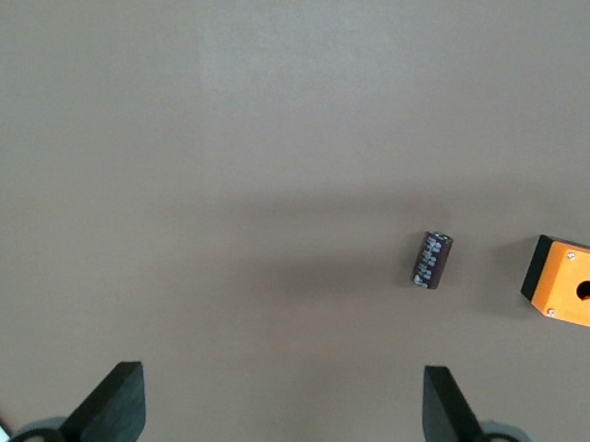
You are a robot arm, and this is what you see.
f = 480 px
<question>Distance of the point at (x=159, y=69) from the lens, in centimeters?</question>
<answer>52.7 cm</answer>
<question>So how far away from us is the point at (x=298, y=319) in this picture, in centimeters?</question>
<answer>58.9 cm</answer>
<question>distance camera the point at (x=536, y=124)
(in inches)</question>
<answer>20.4 in</answer>
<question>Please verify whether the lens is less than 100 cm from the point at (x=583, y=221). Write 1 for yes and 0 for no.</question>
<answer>1</answer>
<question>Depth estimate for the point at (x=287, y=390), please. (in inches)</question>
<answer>24.1 in</answer>
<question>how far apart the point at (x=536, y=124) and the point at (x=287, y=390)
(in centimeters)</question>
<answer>43.9 cm</answer>
